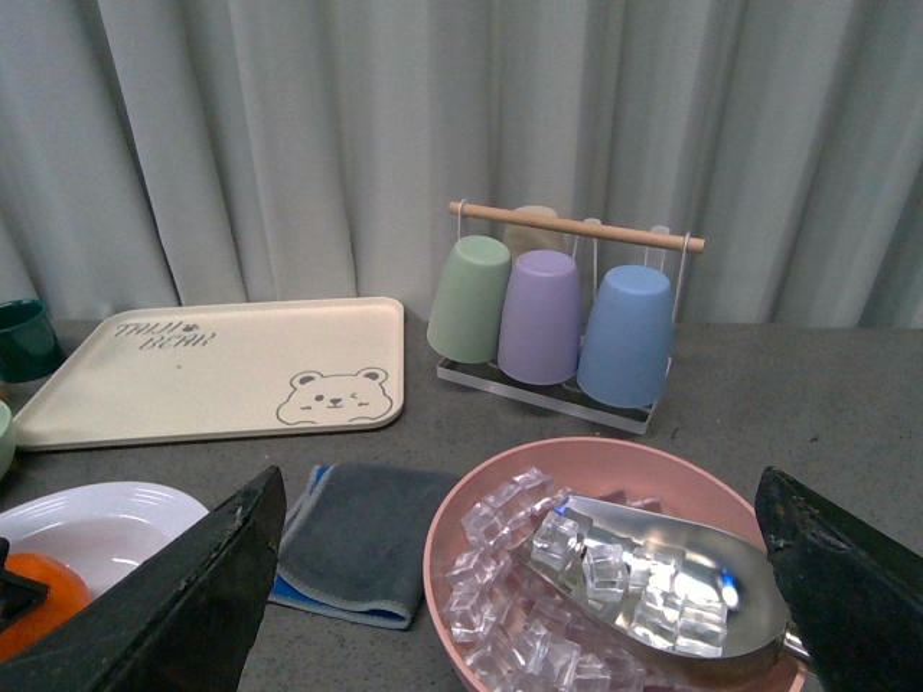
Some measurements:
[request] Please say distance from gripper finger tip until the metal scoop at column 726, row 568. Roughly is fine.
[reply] I'd put it at 26 cm.
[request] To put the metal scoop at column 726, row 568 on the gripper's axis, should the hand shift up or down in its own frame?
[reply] You'd move down.
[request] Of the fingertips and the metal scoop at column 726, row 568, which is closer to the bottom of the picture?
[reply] The metal scoop at column 726, row 568 is closer to the bottom edge than the fingertips.
